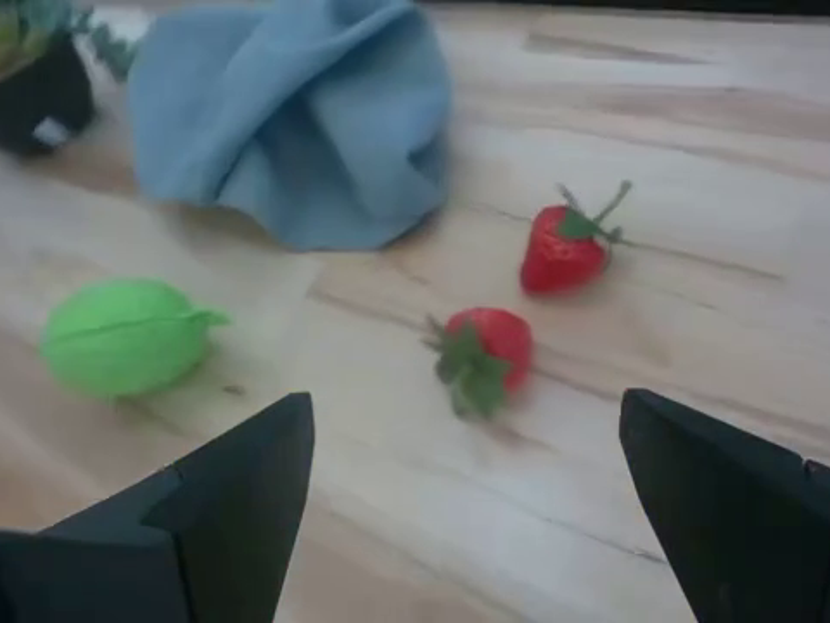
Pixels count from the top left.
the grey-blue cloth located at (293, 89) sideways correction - 0.068 m left
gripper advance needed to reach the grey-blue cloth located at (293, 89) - 0.188 m
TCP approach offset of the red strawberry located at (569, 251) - 0.107 m
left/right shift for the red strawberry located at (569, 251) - 0.046 m right
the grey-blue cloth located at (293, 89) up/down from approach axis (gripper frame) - 0.063 m up
